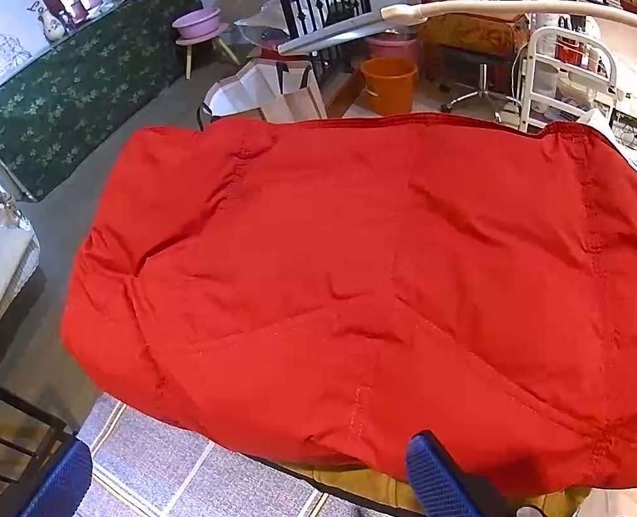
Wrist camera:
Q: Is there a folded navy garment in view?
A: No.
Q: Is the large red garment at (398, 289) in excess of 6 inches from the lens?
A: Yes.
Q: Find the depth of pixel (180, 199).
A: 10.9 inches.
